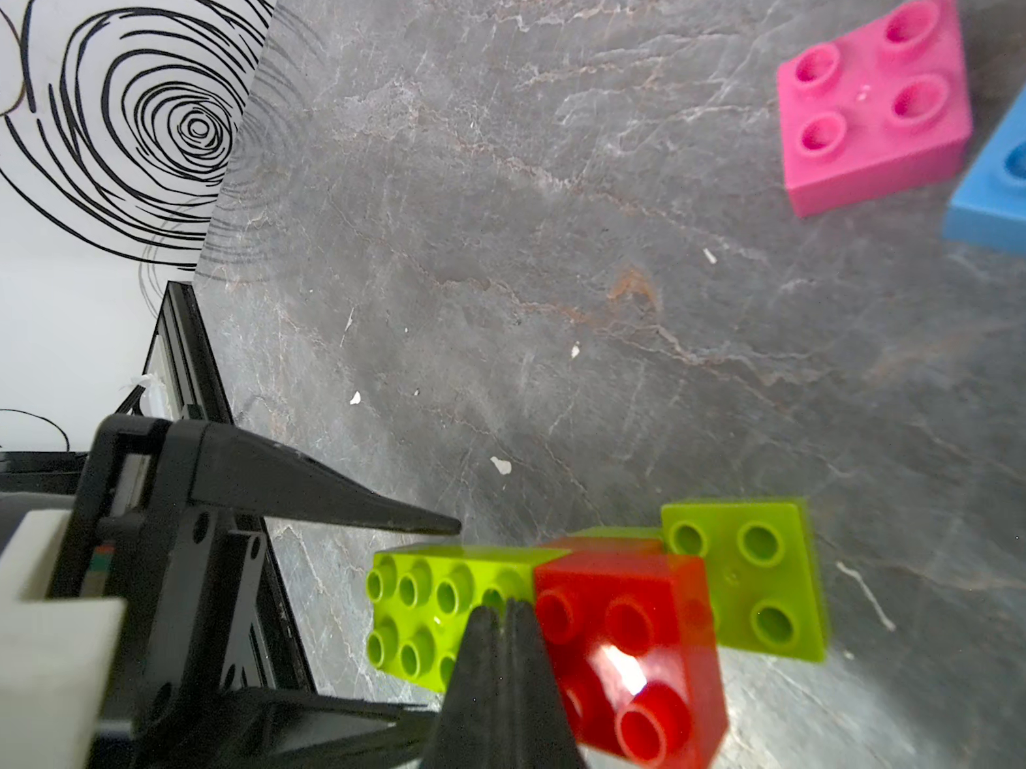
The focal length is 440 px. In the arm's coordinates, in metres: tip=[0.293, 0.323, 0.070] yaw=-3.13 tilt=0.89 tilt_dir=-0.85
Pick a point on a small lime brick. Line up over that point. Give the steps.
Small lime brick: pixel (749, 539)
Where the gripper would land: (623, 569)
Offset right in the picture ~ 0.042 m
Offset up in the picture ~ 0.017 m
Picture right, in the arm's axes = (cos(yaw), sin(yaw)) = (cos(-3.13), sin(-3.13)) = (-1.000, -0.012)
Picture up, in the arm's axes = (-sin(yaw), cos(yaw)) = (0.012, -1.000)
Move = offset right * picture right + offset up * picture up = 0.042 * (-1.000, -0.012) + 0.017 * (0.012, -1.000) = (-0.042, -0.018) m
Target = tip + move = (0.293, 0.323) + (-0.042, -0.018) = (0.251, 0.305) m
Distance to move = sqrt((-0.042)**2 + (-0.018)**2) = 0.046 m
Already lined up (within 0.02 m)? 0.046 >= 0.02, so no
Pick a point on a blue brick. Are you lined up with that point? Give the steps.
Blue brick: pixel (1019, 186)
Where the gripper would land: (623, 569)
Offset right in the picture ~ 0.091 m
Offset up in the picture ~ 0.080 m
Picture right, in the arm's axes = (cos(yaw), sin(yaw)) = (cos(-3.13), sin(-3.13)) = (-1.000, -0.012)
Picture up, in the arm's axes = (-sin(yaw), cos(yaw)) = (0.012, -1.000)
Move = offset right * picture right + offset up * picture up = 0.091 * (-1.000, -0.012) + 0.080 * (0.012, -1.000) = (-0.090, -0.081) m
Target = tip + move = (0.293, 0.323) + (-0.090, -0.081) = (0.203, 0.242) m
Distance to move = sqrt((-0.090)**2 + (-0.081)**2) = 0.121 m
Lined up (within 0.02 m)? 0.121 >= 0.02, so no
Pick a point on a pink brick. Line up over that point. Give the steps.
Pink brick: pixel (875, 90)
Where the gripper would land: (623, 569)
Offset right in the picture ~ 0.074 m
Offset up in the picture ~ 0.109 m
Picture right, in the arm's axes = (cos(yaw), sin(yaw)) = (cos(-3.13), sin(-3.13)) = (-1.000, -0.012)
Picture up, in the arm's axes = (-sin(yaw), cos(yaw)) = (0.012, -1.000)
Move = offset right * picture right + offset up * picture up = 0.074 * (-1.000, -0.012) + 0.109 * (0.012, -1.000) = (-0.073, -0.110) m
Target = tip + move = (0.293, 0.323) + (-0.073, -0.110) = (0.220, 0.213) m
Distance to move = sqrt((-0.073)**2 + (-0.110)**2) = 0.132 m
Already lined up (within 0.02 m)? 0.132 >= 0.02, so no
